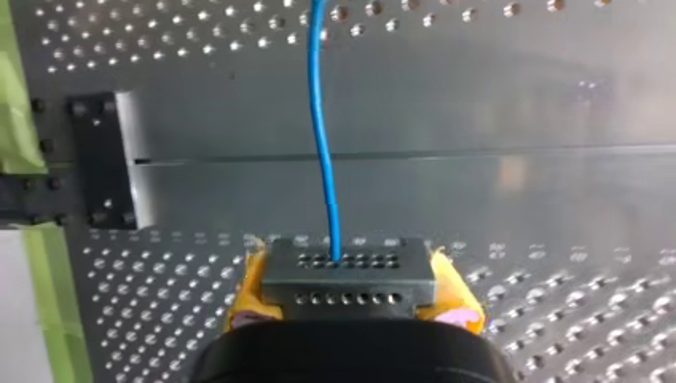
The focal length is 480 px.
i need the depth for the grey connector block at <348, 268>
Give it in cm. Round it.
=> around 11 cm
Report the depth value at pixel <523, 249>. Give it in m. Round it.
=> around 0.26 m
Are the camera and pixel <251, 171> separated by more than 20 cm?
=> yes
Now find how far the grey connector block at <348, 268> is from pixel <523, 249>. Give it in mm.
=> around 177 mm
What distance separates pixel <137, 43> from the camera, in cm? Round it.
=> around 32 cm
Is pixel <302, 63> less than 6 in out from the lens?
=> no
